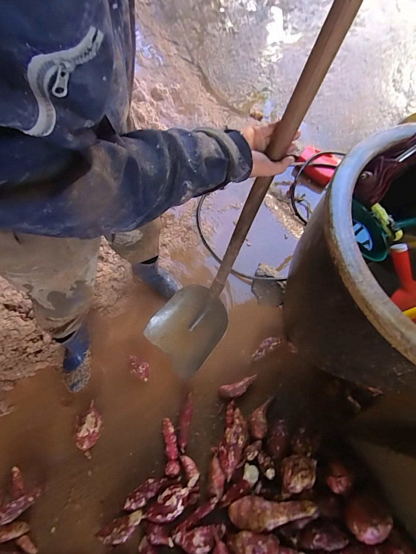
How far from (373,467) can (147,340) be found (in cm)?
88.5

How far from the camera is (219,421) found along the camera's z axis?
42.48 inches

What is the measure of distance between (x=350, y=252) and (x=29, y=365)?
1.148 metres

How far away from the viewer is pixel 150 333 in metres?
1.124

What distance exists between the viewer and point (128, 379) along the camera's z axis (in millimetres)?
1131

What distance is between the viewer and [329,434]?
3.410ft

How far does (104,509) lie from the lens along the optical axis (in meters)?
0.936

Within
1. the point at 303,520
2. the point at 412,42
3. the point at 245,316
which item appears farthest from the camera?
the point at 412,42

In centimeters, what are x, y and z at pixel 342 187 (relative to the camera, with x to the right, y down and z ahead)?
(27.9, -18.5, 59.5)

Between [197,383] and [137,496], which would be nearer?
[137,496]

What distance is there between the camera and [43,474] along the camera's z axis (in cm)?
96.9

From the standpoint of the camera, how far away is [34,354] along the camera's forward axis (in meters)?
1.084

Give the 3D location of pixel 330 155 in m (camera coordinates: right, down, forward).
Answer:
(0.666, -0.662, 1.565)

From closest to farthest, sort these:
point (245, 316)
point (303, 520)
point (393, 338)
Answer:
point (393, 338)
point (303, 520)
point (245, 316)

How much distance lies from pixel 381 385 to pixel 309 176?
123.1cm

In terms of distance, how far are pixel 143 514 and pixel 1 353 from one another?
2.398ft

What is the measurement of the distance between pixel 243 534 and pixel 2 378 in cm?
96.8

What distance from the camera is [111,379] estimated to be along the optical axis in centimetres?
112.3

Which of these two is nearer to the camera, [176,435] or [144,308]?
[176,435]

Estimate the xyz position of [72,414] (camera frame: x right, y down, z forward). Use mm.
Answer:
(-500, 507, 1057)

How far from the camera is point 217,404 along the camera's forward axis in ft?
3.649

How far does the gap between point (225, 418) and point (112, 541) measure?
1.633ft

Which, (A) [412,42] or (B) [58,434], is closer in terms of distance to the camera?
(B) [58,434]
